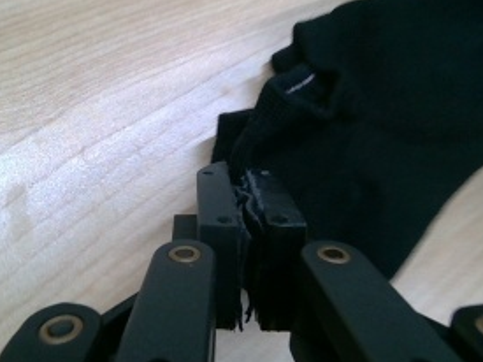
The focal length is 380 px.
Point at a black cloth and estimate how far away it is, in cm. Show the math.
Pixel: (422, 74)
Edges: (332, 13), (480, 164)
Size in the image = √((480 − 332)² + (164 − 13)²) = 211 px
True size ≈ 8.2 cm
Depth = focal length × true size ÷ size in the image = 380 × 8.2 ÷ 211 = 14.8 cm
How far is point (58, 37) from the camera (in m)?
0.125
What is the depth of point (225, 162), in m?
0.114
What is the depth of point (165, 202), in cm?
12.3
